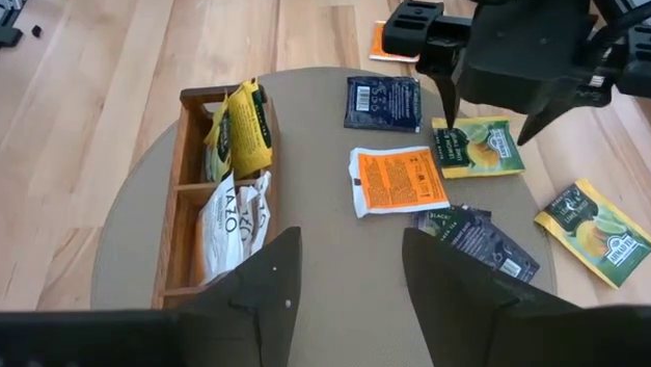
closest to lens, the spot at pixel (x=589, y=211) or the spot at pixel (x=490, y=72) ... The spot at pixel (x=490, y=72).
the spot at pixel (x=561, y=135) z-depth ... 12.8 inches.
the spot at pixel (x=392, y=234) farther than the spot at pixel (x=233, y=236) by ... 2.5 inches.
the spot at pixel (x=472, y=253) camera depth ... 10.5 inches.
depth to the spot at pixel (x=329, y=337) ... 9.8 inches.
